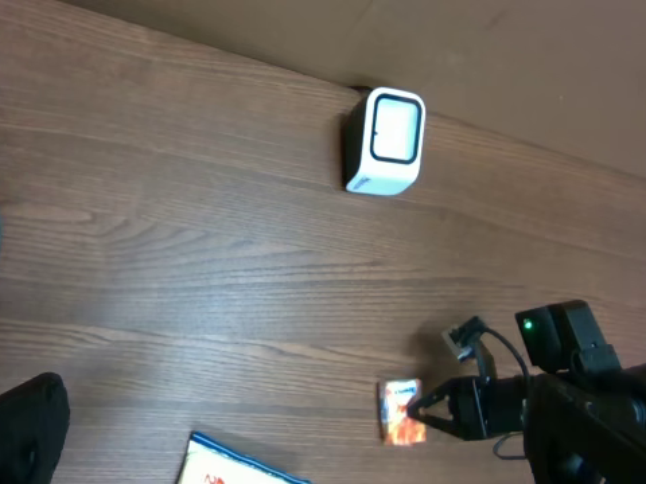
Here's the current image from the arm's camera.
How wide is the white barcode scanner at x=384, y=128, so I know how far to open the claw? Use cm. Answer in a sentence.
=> The breadth of the white barcode scanner at x=384, y=128 is about 10.3 centimetres.
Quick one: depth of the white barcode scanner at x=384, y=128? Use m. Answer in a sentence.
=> From the viewpoint of this photo, the white barcode scanner at x=384, y=128 is 0.554 metres away.
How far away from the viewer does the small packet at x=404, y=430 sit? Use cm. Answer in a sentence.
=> The camera is separated from the small packet at x=404, y=430 by 55.2 centimetres.
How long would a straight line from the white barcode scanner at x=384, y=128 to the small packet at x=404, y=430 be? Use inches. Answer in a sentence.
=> The straight-line distance between the white barcode scanner at x=384, y=128 and the small packet at x=404, y=430 is 15.2 inches.
